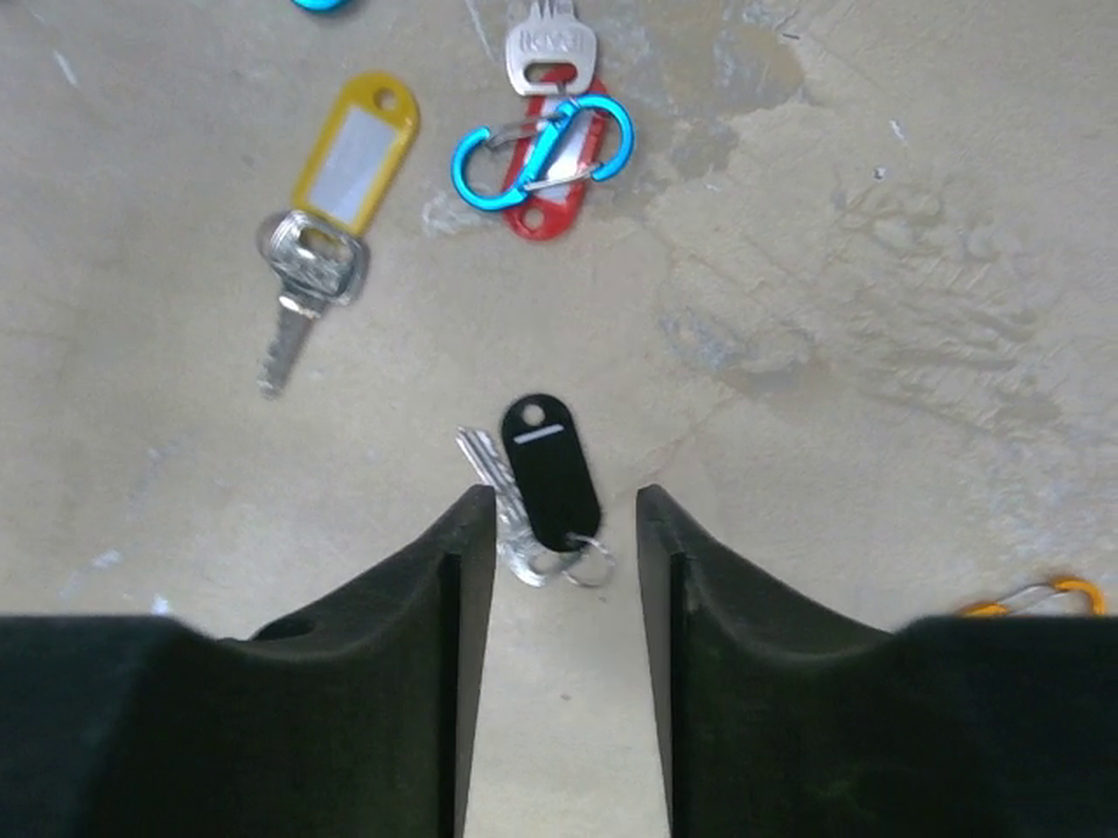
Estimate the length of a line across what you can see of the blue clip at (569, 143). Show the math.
Physical size ≈ 5.1 cm
Opposite edges: (453, 177), (633, 126)
Size in the image = √((633 - 453)² + (177 - 126)²) = 187 px
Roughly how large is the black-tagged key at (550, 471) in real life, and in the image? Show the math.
Physical size ≈ 4.9 cm
Opposite edges: (527, 396), (574, 549)
Size in the image = √((574 - 527)² + (549 - 396)²) = 160 px
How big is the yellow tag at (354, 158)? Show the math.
Physical size ≈ 4.3 cm
Opposite edges: (325, 218), (395, 79)
Size in the image = √((395 - 325)² + (218 - 79)²) = 156 px
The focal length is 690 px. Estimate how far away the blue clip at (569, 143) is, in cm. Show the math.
Depth = focal length · physical size / size in the image = 690 · 5.1 / 187 = 18.8 cm
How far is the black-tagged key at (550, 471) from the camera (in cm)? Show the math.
Depth = focal length · physical size / size in the image = 690 · 4.9 / 160 = 21.1 cm
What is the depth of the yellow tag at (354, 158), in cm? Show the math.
Depth = focal length · physical size / size in the image = 690 · 4.3 / 156 = 19.0 cm
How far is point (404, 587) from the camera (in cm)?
8.9
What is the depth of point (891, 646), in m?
0.040
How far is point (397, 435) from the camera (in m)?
0.204
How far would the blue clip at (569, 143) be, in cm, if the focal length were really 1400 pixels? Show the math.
Depth = focal length · physical size / size in the image = 1400 · 5.1 / 187 = 38.2 cm
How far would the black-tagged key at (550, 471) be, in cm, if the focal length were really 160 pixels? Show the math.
Depth = focal length · physical size / size in the image = 160 · 4.9 / 160 = 4.9 cm
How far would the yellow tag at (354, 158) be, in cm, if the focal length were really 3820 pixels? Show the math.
Depth = focal length · physical size / size in the image = 3820 · 4.3 / 156 = 105.3 cm
